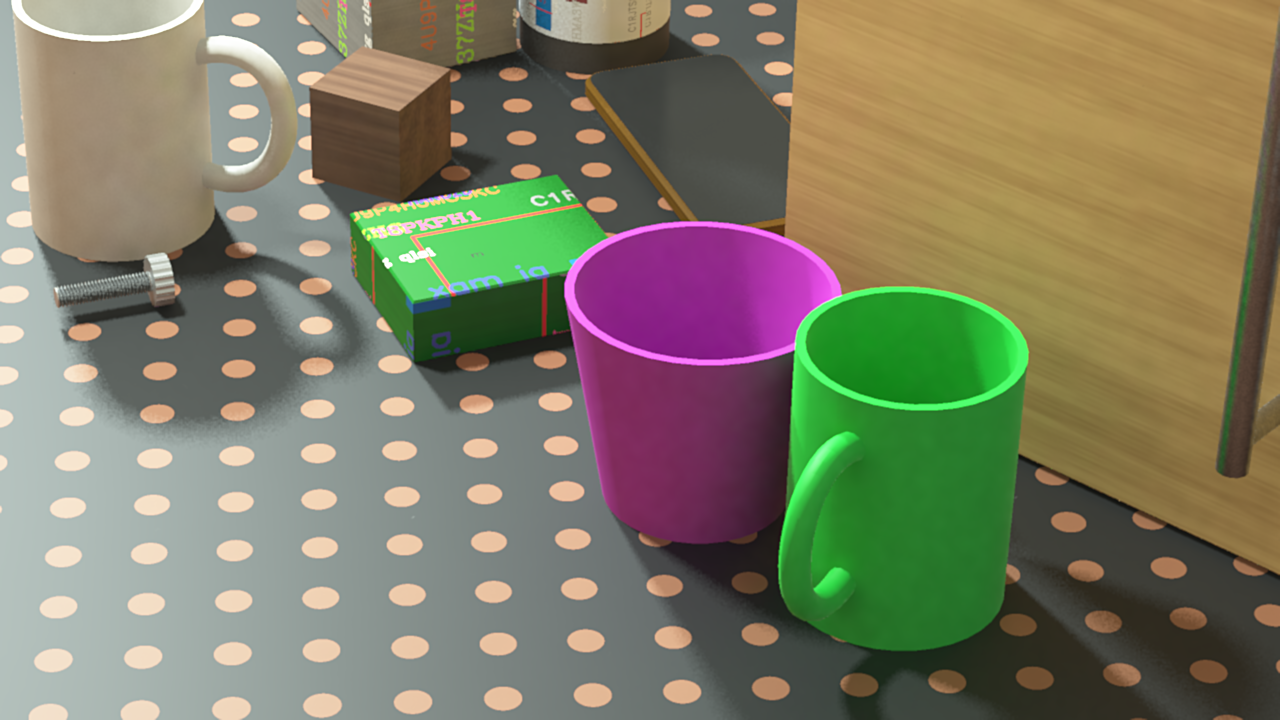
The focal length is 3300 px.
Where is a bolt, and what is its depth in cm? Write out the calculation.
Location: (125, 285)
Opposite edges: (54, 298), (172, 277)
Size in the image = √((172 - 54)² + (298 - 277)²) = 120 px
Physical size ≈ 4.4 cm
Depth = focal length · physical size / size in the image = 3300 · 4.4 / 120 = 121.0 cm
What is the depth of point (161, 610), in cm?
106.6
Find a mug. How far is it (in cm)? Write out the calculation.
Location: (899, 472)
Opposite edges: (881, 648), (917, 288)
Size in the image = √((917 - 881)² + (648 - 288)²) = 362 px
Physical size ≈ 11.7 cm
Depth = focal length · physical size / size in the image = 3300 · 11.7 / 362 = 106.7 cm
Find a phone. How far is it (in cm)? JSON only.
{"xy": [701, 137], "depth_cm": 132.8}
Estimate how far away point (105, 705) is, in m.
1.02
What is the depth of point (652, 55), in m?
1.40
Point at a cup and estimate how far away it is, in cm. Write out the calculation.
Location: (692, 415)
Opposite edges: (639, 530), (720, 223)
Size in the image = √((720 - 639)² + (530 - 223)²) = 318 px
Physical size ≈ 10.9 cm
Depth = focal length · physical size / size in the image = 3300 · 10.9 / 318 = 113.1 cm
